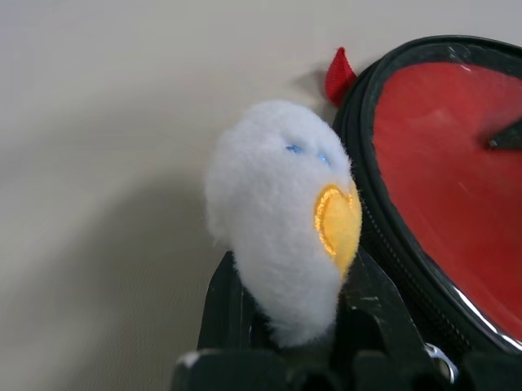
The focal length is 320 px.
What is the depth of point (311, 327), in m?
0.060
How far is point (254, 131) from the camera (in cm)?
6.6
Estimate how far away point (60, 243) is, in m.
0.104
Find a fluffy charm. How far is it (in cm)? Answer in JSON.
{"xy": [283, 205], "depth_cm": 5.6}
